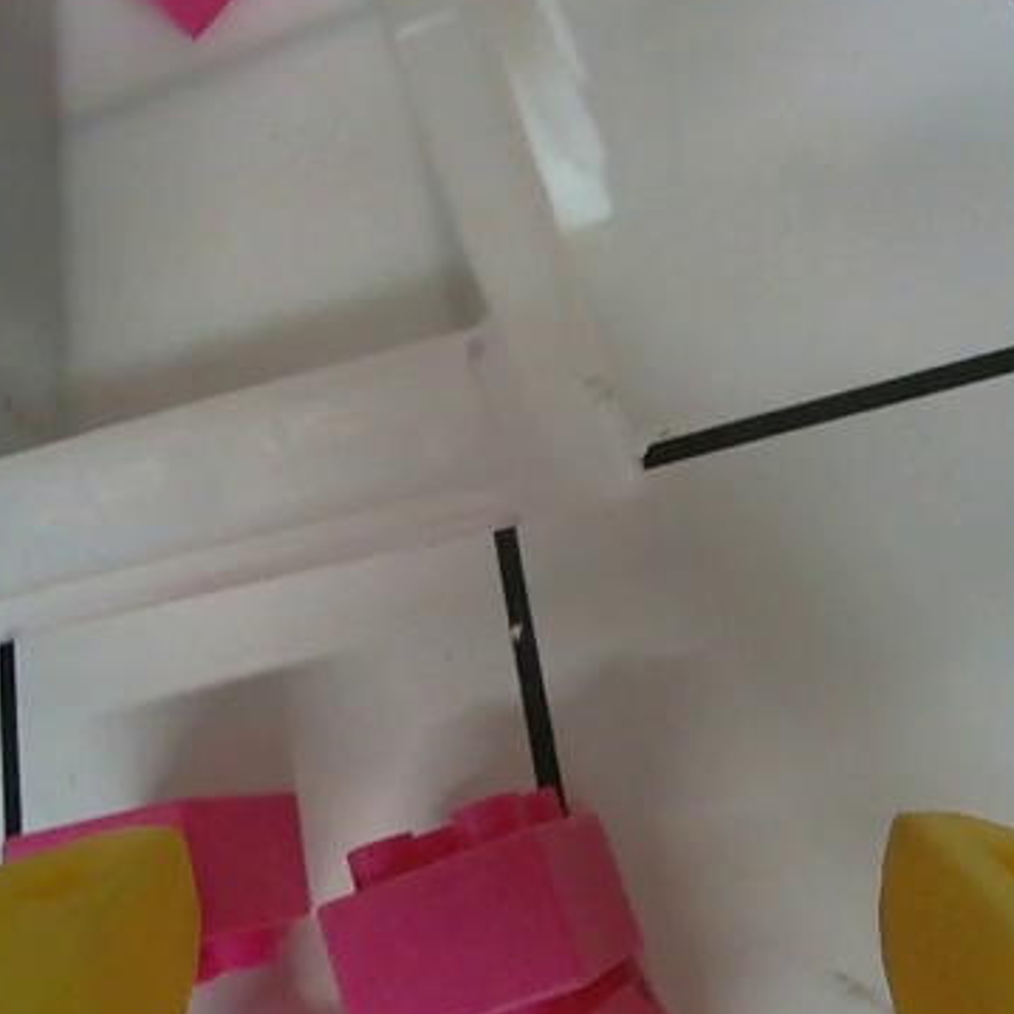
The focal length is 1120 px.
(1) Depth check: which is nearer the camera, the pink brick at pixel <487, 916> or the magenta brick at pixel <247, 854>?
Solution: pink brick
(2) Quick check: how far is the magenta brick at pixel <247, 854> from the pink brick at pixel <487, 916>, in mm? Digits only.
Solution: 45
